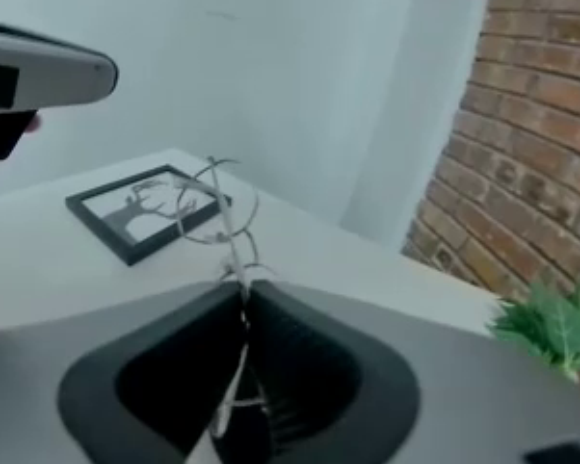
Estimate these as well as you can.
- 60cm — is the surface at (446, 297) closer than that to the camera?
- Yes
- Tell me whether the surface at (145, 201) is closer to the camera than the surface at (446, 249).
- Yes
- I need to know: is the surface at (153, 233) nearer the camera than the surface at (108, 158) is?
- Yes
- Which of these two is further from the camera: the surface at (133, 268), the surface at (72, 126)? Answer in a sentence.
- Between the surface at (133, 268) and the surface at (72, 126), the one lying at greater depth is the surface at (72, 126).
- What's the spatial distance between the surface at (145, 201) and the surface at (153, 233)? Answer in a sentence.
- distance from the surface at (145, 201) to the surface at (153, 233) is roughly 8.5cm
